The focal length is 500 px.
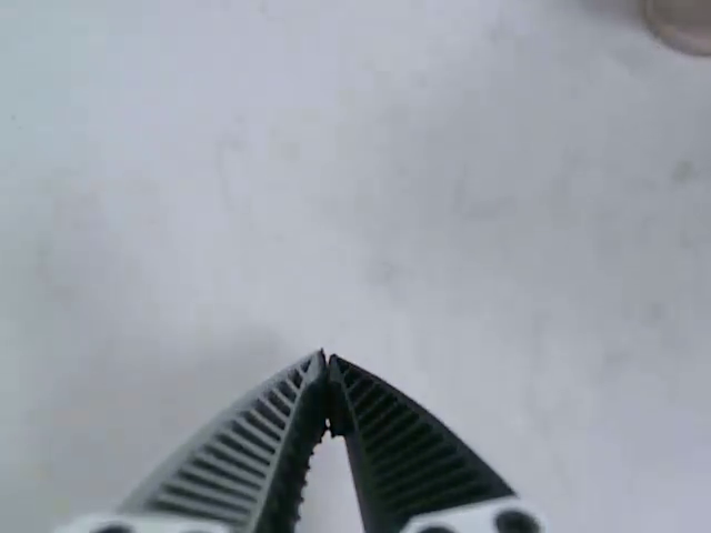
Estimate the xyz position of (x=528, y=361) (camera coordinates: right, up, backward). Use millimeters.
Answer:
(50, -27, -147)

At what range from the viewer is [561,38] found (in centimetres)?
17.8

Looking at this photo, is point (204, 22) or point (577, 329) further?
point (204, 22)

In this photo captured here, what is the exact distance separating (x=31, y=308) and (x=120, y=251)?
0.109 feet

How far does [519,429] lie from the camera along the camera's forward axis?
0.142 metres

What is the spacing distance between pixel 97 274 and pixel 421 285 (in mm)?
106

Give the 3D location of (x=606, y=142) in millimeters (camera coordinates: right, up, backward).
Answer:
(82, 41, -165)

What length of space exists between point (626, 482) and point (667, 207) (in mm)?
83

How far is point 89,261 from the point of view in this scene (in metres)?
0.167

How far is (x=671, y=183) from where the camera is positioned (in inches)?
6.25

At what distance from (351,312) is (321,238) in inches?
1.05

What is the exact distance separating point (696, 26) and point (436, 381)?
5.72 inches

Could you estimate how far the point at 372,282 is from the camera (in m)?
0.157

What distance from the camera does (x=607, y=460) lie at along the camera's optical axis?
13.8 cm

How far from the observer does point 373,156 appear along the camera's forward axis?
6.70 inches

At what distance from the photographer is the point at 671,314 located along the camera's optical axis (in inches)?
5.79

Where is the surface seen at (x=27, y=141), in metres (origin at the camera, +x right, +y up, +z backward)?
(-0.120, 0.046, -0.183)

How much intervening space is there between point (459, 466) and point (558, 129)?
0.404 feet

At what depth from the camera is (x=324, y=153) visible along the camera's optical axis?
172mm
